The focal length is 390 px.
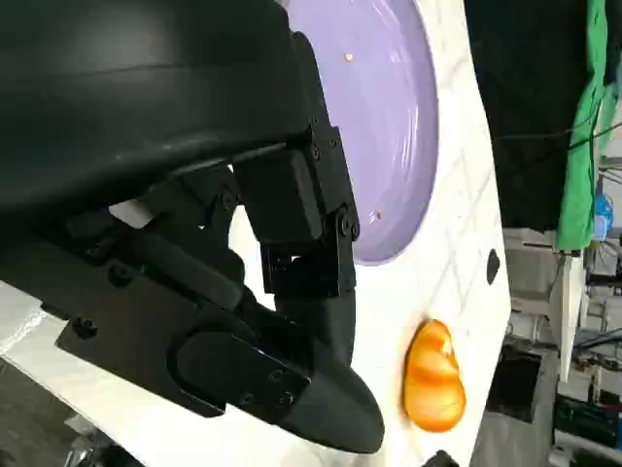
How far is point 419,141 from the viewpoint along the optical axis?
32.7 centimetres

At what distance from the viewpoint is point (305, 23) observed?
0.736 ft

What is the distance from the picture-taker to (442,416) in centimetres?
36.3
